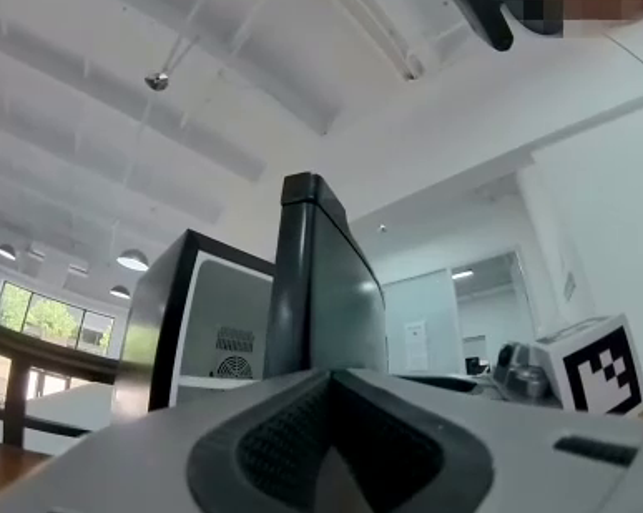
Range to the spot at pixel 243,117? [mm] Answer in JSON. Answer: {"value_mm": 2851}
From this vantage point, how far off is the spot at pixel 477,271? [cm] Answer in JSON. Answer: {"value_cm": 346.7}
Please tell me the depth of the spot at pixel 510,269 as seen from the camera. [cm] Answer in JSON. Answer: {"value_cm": 314.0}
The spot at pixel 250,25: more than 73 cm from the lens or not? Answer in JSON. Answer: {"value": true}
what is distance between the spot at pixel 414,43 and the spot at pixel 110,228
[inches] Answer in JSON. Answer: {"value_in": 249.6}
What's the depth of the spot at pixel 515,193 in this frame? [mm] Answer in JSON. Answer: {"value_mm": 2880}
